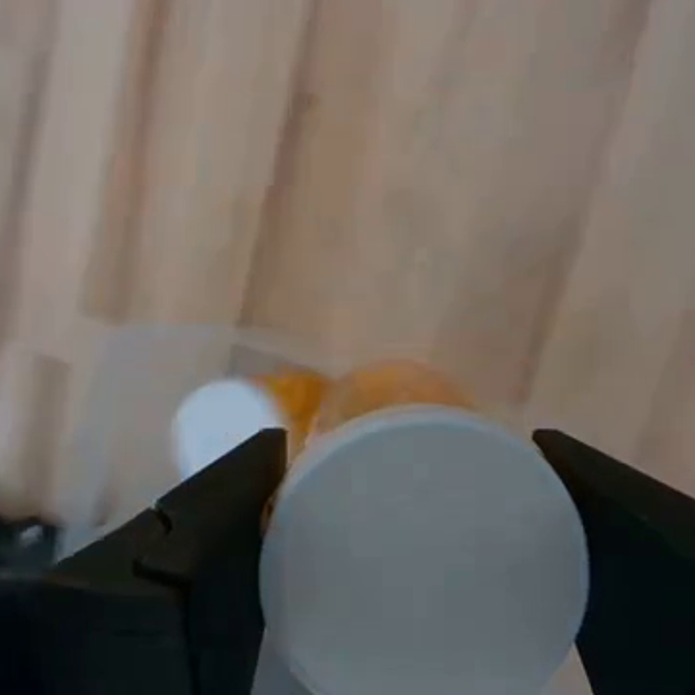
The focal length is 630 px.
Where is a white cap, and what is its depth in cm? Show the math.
Position in the image: (425, 549)
Opposite edges: (263, 550), (585, 550)
Size in the image = 585 - 263 = 322 px
Physical size ≈ 4.2 cm
Distance = focal length × physical size / size in the image = 630 × 4.2 / 322 = 8.2 cm
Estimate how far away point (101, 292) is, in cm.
32.3
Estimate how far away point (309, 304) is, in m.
0.290
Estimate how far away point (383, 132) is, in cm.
27.2
